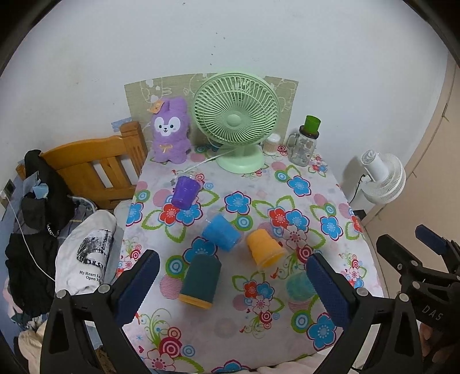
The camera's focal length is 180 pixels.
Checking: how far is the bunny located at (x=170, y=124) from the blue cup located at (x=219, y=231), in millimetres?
377 mm
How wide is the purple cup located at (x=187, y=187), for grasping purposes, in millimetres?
61 mm
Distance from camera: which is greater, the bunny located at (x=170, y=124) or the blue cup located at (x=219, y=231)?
the bunny
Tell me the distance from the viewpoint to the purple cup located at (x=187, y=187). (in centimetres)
45.2 cm
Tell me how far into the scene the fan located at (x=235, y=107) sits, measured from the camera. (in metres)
0.356 m
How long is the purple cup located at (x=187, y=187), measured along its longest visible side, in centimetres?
8.6 cm
